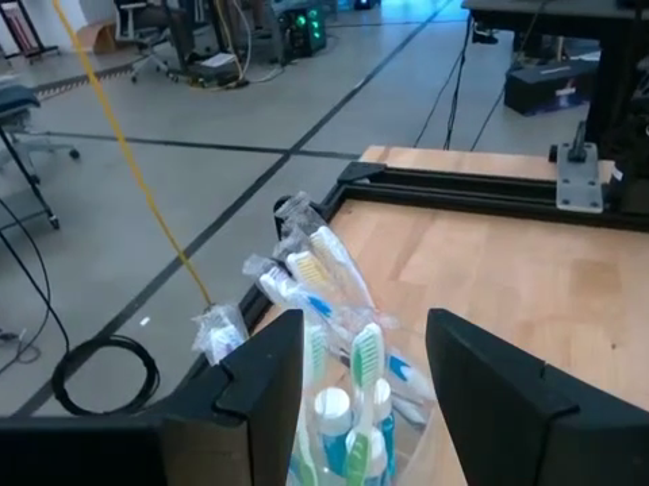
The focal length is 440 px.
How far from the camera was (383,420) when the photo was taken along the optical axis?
0.268 m

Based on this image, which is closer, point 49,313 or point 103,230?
point 49,313

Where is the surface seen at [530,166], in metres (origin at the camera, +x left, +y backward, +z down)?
(-0.303, -0.644, -0.112)

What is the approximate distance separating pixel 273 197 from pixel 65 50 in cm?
519.6

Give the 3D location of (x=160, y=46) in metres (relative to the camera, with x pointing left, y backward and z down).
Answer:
(1.774, -4.709, -2.124)

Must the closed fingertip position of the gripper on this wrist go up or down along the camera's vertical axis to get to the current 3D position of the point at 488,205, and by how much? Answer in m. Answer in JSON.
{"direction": "up", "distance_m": 0.068}

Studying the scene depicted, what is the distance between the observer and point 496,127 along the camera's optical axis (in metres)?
2.789

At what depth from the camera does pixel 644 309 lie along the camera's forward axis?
414 millimetres

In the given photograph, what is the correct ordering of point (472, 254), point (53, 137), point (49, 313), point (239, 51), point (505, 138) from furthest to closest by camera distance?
1. point (239, 51)
2. point (53, 137)
3. point (505, 138)
4. point (49, 313)
5. point (472, 254)

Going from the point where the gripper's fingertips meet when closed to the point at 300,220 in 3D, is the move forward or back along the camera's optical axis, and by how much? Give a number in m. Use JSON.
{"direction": "forward", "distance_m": 0.169}

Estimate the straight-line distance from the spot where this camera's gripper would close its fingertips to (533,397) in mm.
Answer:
51

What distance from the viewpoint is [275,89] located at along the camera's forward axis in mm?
3843

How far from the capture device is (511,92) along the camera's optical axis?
3.000 metres

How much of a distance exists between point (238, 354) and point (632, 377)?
0.403 metres

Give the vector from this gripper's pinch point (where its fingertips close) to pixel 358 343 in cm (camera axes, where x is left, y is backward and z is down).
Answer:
(-0.6, -9.0, 2.6)

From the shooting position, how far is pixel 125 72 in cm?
489.1

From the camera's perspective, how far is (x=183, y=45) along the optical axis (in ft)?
13.904

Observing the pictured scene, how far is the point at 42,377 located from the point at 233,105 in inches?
105.24

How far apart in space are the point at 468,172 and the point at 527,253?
19.4 centimetres

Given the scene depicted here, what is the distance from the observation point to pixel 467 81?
11.361 ft

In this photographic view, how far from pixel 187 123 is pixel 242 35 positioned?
4.630ft

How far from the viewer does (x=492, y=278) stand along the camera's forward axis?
0.475 meters

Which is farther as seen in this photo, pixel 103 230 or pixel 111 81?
pixel 111 81

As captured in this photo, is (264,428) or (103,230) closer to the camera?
(264,428)

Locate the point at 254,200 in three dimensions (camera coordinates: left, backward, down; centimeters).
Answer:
(37.8, -237.9, -23.1)

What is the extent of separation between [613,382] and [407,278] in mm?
212

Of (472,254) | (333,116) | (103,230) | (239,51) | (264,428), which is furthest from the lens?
(239,51)
